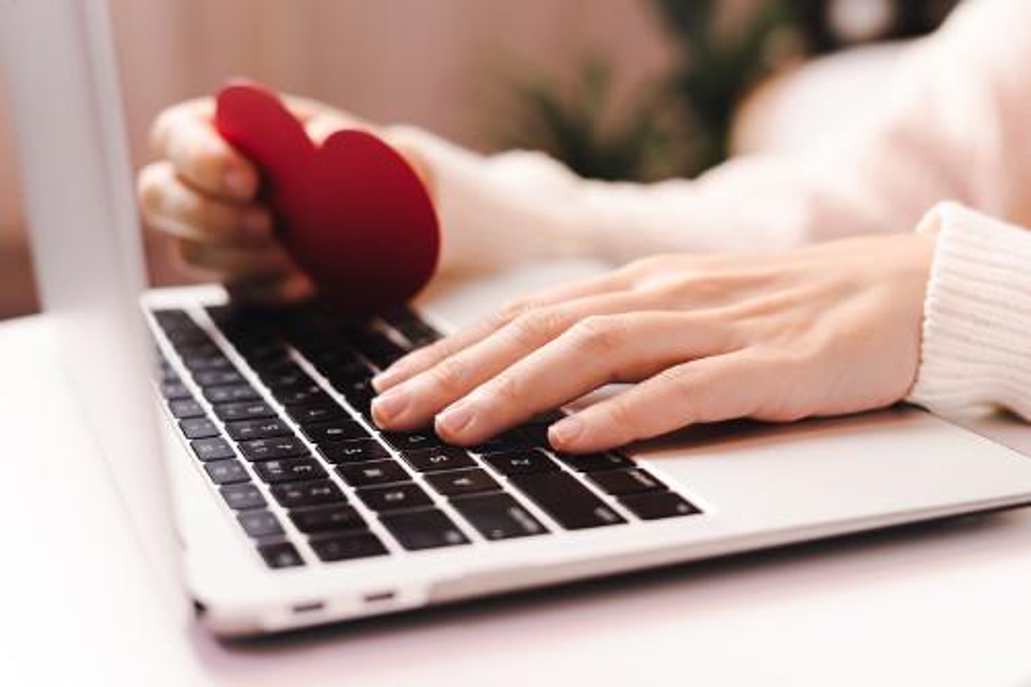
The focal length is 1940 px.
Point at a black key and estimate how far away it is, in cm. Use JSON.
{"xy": [566, 500], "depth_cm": 48.7}
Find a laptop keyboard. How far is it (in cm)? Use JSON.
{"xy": [363, 471], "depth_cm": 50.5}
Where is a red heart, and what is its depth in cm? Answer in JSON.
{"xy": [337, 203], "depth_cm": 64.7}
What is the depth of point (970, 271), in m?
0.572
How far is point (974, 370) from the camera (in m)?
0.566
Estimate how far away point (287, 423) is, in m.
0.548
